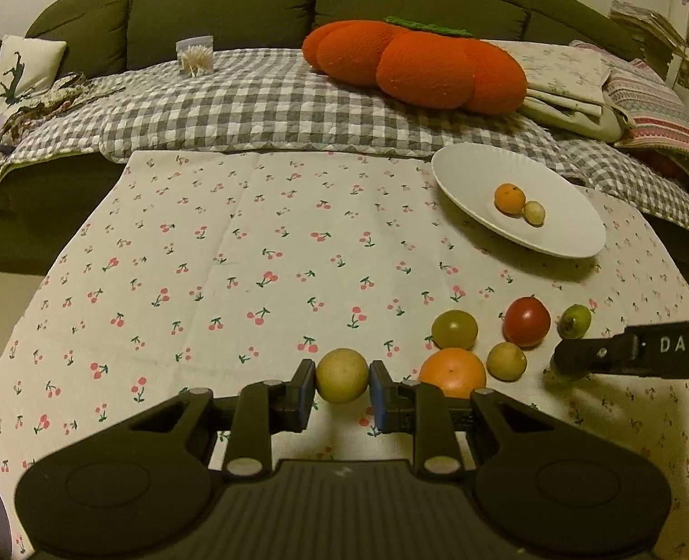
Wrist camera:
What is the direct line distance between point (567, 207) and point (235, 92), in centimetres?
Approximately 45.6 cm.

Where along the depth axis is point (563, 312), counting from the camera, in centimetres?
Looks like 25.6 cm.

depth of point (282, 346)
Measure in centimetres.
Estimated at 22.1 cm.

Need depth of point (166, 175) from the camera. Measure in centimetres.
I'd say 36.3 cm.

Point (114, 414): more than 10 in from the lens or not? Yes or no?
no

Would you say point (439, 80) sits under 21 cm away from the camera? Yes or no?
no

